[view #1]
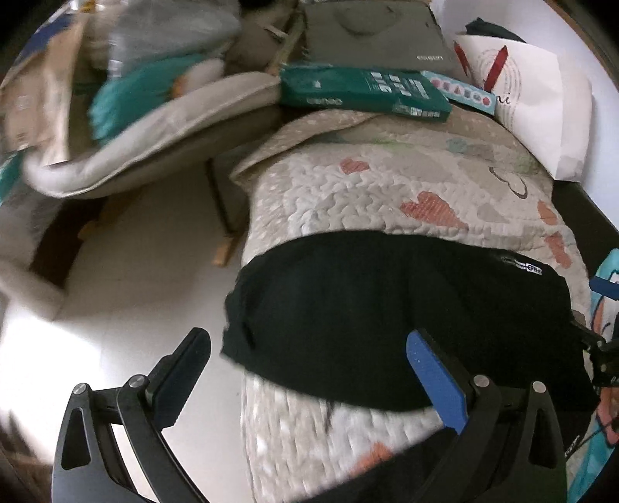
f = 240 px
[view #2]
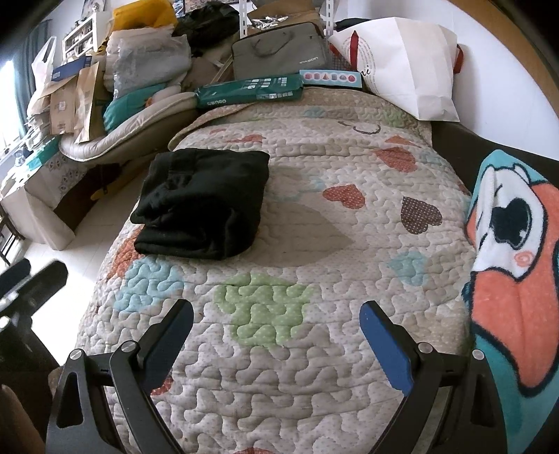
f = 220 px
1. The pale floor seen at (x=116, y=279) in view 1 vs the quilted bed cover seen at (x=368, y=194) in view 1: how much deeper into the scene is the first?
12 inches
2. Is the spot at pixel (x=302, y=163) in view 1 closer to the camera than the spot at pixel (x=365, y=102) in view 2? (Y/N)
Y
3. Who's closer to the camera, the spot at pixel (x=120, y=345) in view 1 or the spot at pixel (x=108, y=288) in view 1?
the spot at pixel (x=120, y=345) in view 1
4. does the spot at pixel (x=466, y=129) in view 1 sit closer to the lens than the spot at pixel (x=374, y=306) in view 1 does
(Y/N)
N
